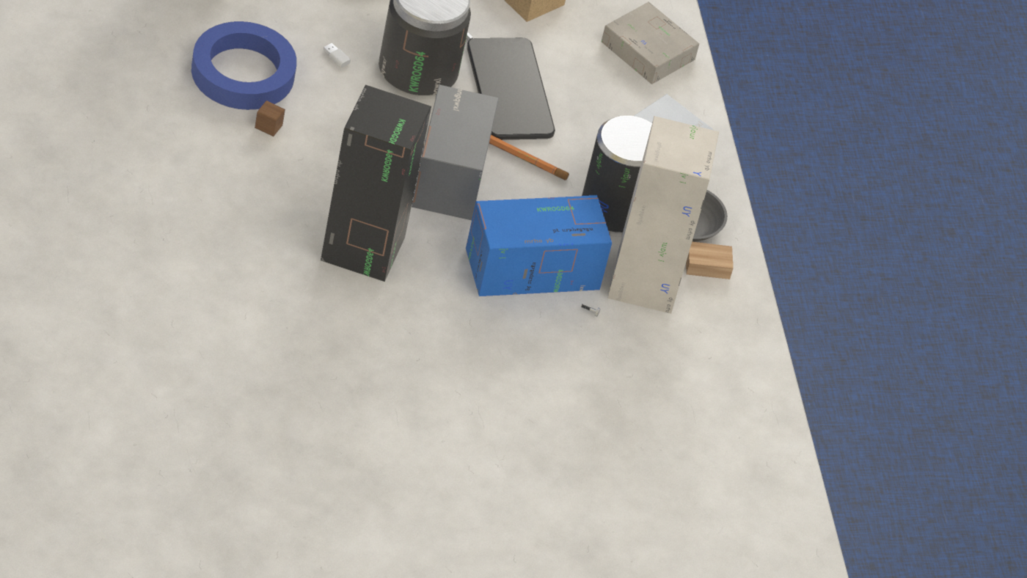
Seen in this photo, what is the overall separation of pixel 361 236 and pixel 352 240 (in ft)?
0.04

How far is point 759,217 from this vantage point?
5.12 m

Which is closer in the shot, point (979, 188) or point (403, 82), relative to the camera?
point (403, 82)

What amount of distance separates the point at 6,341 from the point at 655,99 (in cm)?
81.2

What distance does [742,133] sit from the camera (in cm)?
523.4

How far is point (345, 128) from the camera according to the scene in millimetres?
3620

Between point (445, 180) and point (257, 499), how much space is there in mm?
451

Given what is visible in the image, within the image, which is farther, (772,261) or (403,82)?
(772,261)

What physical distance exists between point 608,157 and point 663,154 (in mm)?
137

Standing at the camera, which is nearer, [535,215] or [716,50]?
[535,215]

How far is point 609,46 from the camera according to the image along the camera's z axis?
4.05 m

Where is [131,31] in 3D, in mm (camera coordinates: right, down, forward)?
(-415, -280, 3947)

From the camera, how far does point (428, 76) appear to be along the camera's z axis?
12.874 ft

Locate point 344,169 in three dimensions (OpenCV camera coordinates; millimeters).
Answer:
(-171, -120, 3660)

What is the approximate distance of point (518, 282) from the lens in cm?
376.0

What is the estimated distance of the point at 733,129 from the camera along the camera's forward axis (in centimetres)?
523.8

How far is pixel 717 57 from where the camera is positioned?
210.06 inches

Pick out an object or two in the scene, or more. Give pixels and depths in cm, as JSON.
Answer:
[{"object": "box", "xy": [663, 214], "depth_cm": 369.0}]
